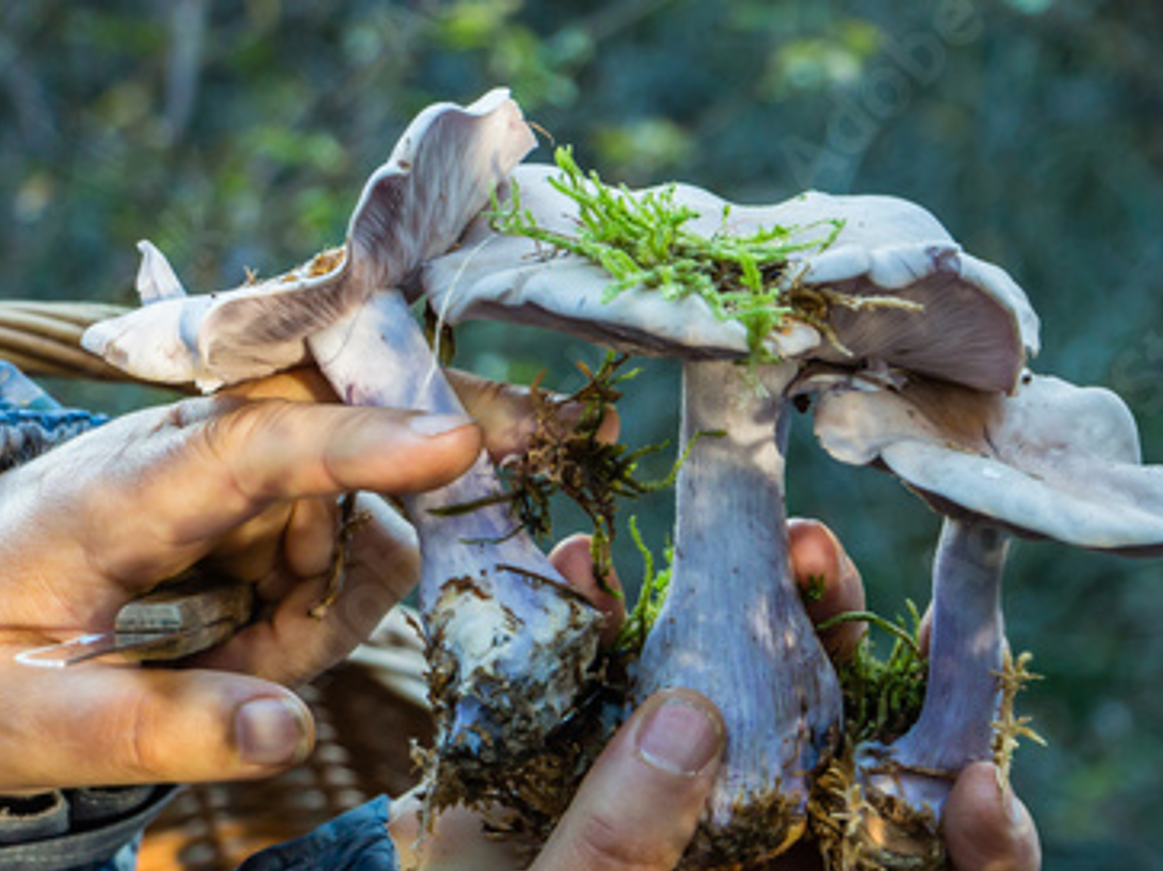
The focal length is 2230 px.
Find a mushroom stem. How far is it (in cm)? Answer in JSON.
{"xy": [744, 613], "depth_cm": 43.2}
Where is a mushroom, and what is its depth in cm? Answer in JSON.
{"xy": [744, 437], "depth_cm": 42.7}
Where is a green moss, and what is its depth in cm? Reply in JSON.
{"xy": [668, 248], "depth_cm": 40.4}
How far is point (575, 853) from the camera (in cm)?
40.6
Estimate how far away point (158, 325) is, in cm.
41.2
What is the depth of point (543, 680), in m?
0.429
